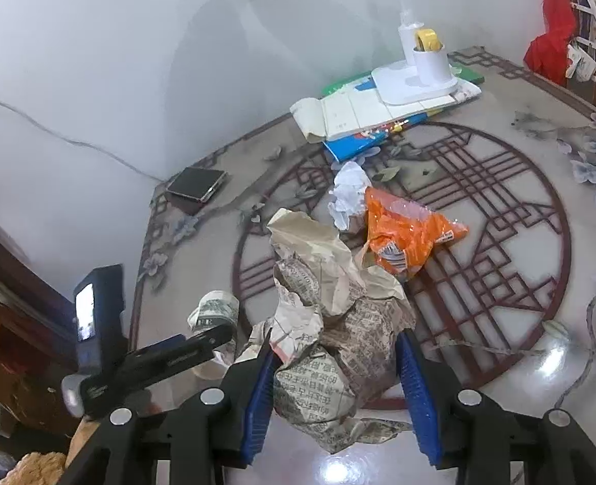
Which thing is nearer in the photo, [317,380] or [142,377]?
[317,380]

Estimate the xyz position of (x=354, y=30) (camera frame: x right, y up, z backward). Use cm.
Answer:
(10.9, 47.6, -58.1)

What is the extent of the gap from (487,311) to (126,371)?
30.9cm

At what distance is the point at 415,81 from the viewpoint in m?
0.484

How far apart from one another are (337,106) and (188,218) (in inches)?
13.67

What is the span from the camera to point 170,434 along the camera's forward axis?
63 mm

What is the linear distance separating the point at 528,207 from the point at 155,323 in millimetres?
527

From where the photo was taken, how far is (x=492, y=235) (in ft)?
0.949

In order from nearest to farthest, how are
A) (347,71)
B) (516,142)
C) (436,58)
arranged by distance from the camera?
(516,142), (436,58), (347,71)

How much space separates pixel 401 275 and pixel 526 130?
330 mm

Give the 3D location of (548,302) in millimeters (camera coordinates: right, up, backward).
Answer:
(229, -53, -219)

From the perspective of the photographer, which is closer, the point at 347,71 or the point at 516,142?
the point at 516,142

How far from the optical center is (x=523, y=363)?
0.201 metres

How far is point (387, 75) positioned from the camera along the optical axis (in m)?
0.542

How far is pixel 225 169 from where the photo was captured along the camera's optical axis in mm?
628

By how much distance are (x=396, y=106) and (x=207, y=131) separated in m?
0.433

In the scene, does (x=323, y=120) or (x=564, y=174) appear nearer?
(x=564, y=174)

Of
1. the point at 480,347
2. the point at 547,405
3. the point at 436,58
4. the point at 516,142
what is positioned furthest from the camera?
the point at 436,58

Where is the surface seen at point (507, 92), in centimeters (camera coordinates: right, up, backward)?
(36.8, 28.4, -43.2)

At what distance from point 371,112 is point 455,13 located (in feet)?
1.450

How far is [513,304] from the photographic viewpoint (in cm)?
23.6

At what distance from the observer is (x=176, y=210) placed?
2.027ft

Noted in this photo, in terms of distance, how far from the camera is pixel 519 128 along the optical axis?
36.7 centimetres
